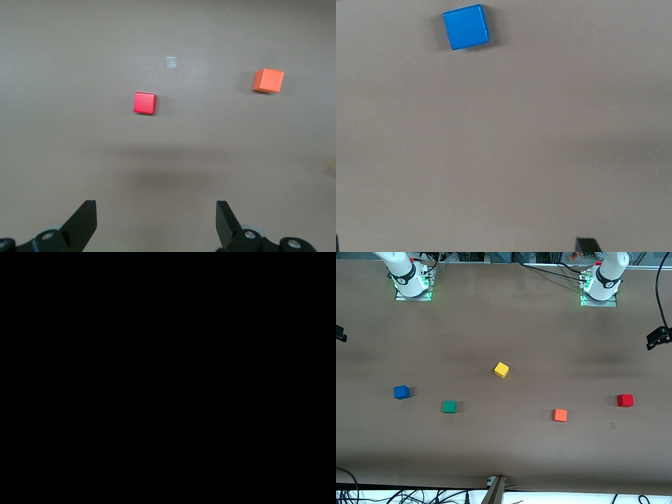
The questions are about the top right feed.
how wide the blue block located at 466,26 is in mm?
~53 millimeters
